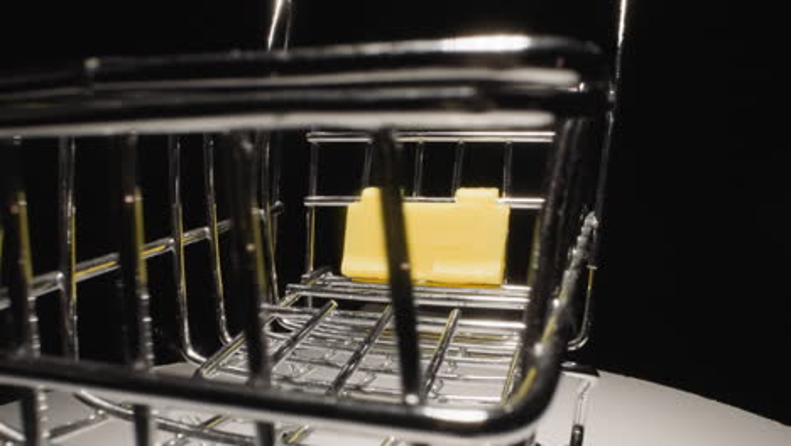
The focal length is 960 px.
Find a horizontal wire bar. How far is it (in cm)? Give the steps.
Pixel: (436, 137)
Opposite edges: (308, 137), (553, 135)
Size in the image = sqrt((553 - 308)^2 + (137 - 135)^2) = 245 px
Real size: about 6.1 cm
Depth = focal length * real size / size in the image = 960 * 6.1 / 245 = 23.9 cm
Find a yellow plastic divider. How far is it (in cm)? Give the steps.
Pixel: (433, 239)
Opposite edges: (343, 242), (506, 237)
Size in the image = sqrt((506 - 343)^2 + (242 - 237)^2) = 163 px
Real size: about 3.9 cm
Depth = focal length * real size / size in the image = 960 * 3.9 / 163 = 23.0 cm
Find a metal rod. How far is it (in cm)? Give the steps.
Pixel: (398, 266)
Opposite edges: (384, 130), (414, 401)
Size in the image = sqrt((414 - 384)^2 + (401 - 130)^2) = 273 px
Real size: about 3.7 cm
Depth = focal length * real size / size in the image = 960 * 3.7 / 273 = 13.0 cm
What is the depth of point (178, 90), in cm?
13.3
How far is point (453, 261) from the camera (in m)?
0.230
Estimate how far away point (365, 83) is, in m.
0.130
